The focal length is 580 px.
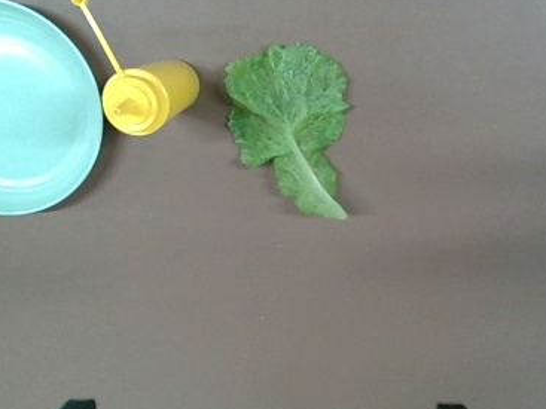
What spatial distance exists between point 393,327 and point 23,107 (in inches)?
16.99

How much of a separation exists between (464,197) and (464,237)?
43mm

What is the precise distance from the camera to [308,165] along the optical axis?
53.8 cm

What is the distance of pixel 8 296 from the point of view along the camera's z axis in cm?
62.2

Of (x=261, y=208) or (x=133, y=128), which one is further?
(x=261, y=208)

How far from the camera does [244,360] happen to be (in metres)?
0.631

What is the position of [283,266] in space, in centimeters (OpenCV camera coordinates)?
(1.2, 6.5, 59.8)

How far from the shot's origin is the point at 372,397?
0.637 m

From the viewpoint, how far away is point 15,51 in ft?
1.781

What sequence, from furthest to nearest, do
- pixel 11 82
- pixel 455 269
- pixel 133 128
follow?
pixel 455 269, pixel 11 82, pixel 133 128

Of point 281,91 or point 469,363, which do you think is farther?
point 469,363

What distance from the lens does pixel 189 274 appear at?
1.984ft

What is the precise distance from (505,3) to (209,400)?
1.676ft

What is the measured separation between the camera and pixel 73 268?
0.609 metres

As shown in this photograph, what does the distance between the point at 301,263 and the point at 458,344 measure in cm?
19.6

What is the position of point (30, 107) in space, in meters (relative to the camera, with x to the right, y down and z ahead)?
(-0.228, -0.091, 0.557)

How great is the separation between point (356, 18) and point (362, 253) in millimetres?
231

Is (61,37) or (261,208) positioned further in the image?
(261,208)

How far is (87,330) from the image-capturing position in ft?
2.064

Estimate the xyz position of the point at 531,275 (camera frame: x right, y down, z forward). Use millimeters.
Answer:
(272, 75, 586)

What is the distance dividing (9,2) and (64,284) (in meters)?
0.279

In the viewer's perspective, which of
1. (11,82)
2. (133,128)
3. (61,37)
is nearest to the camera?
(133,128)

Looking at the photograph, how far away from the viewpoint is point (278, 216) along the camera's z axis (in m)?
0.582
